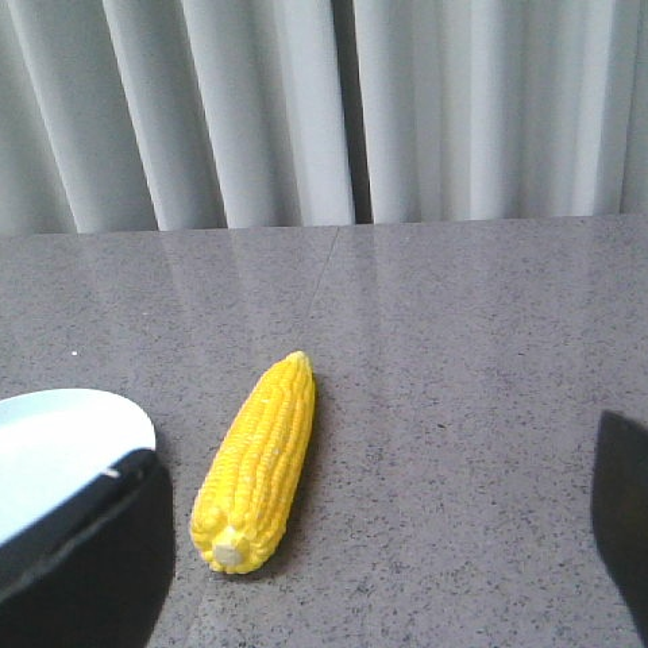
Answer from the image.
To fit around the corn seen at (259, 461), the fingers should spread 4.9 cm.
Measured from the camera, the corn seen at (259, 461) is 36.8 cm away.
